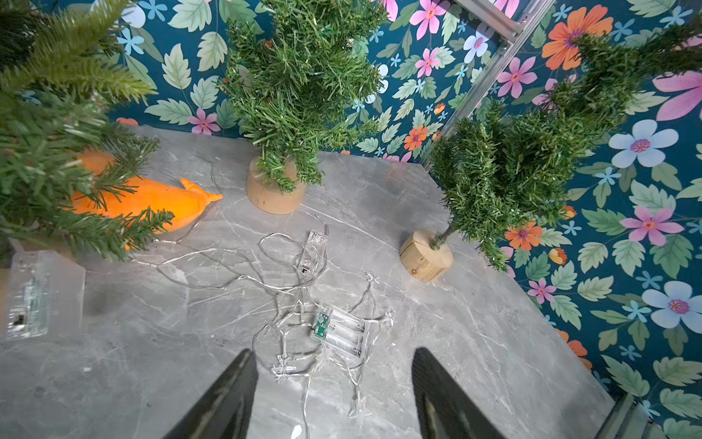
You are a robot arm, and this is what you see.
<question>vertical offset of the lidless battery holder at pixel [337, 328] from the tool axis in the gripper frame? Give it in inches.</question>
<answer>down: 8.1</answer>
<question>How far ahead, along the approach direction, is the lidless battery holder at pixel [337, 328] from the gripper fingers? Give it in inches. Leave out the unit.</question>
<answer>7.6</answer>
